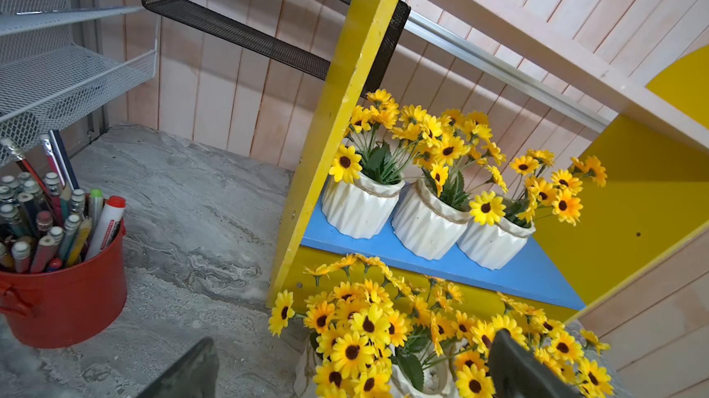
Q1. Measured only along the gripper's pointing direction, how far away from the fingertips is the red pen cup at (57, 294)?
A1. 11.0 cm.

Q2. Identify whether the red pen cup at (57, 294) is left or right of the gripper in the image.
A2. Left.

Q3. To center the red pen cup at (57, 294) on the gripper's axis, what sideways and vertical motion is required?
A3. Left by 25.5 cm / down by 9.4 cm.

